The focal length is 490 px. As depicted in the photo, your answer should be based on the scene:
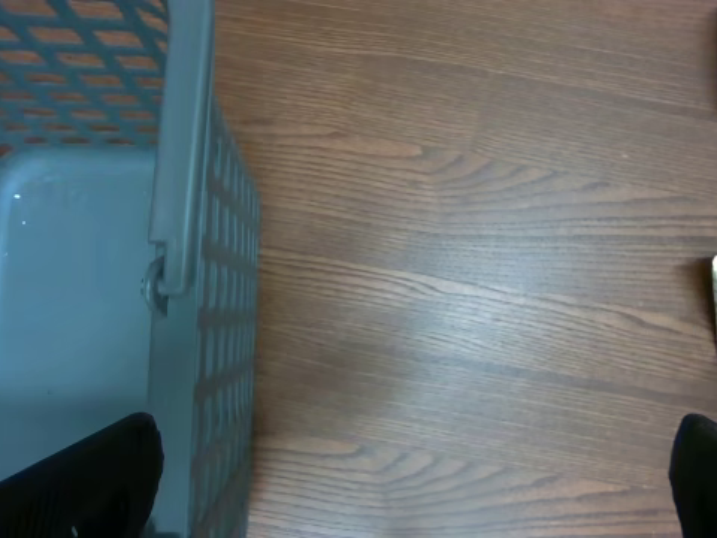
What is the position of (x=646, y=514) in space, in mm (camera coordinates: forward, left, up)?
(426, -269, -231)

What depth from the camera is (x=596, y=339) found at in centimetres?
44.1

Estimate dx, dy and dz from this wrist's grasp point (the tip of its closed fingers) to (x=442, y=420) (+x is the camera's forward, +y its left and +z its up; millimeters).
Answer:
(347, -70, -106)

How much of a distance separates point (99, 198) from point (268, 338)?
20.1cm

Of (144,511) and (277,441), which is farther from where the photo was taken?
(277,441)

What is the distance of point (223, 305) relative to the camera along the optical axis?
0.30 meters

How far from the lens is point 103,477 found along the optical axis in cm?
8.3

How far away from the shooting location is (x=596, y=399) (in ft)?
1.43

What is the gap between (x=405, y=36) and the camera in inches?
18.69

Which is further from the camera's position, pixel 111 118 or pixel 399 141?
pixel 399 141

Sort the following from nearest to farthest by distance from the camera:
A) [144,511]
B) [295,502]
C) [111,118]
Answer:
[144,511] → [111,118] → [295,502]

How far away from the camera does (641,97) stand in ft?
1.50

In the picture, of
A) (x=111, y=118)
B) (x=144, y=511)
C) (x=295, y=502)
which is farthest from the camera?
(x=295, y=502)

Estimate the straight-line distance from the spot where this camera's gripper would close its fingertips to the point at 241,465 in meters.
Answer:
0.33

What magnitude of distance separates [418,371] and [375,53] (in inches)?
12.21

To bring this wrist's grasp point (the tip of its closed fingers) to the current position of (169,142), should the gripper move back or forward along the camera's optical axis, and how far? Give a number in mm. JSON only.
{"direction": "forward", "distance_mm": 87}

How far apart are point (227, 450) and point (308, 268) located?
184mm

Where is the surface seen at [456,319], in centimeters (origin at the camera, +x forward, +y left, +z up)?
(44.9, -9.2, -4.7)

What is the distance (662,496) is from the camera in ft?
1.40

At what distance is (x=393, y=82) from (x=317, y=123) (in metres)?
0.08

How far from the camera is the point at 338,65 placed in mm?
475

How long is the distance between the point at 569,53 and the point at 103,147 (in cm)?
45.3

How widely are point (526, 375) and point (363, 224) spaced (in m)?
0.21

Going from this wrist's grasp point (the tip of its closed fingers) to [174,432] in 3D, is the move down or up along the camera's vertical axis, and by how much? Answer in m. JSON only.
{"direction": "down", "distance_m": 0.026}

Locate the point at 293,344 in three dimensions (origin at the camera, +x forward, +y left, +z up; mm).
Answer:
(455, 58, -69)

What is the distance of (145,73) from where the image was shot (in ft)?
1.09

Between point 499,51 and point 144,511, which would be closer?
point 144,511
